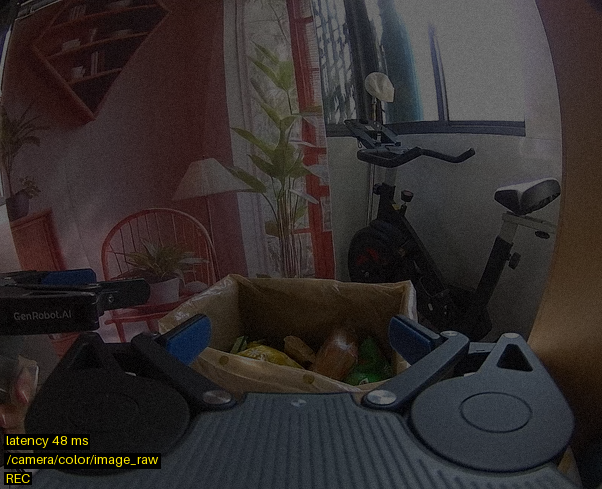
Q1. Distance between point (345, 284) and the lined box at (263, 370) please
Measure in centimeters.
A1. 20.0

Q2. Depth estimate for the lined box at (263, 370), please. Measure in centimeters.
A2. 24.3

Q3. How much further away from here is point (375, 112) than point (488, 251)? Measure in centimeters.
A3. 49.9

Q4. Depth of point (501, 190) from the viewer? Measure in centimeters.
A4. 68.5

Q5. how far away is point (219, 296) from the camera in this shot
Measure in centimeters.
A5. 42.8

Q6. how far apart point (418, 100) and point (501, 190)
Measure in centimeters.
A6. 90.8

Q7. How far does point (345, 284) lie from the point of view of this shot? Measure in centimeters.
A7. 40.4

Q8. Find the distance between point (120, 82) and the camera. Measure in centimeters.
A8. 63.4

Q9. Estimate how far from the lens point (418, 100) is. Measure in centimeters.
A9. 131.7

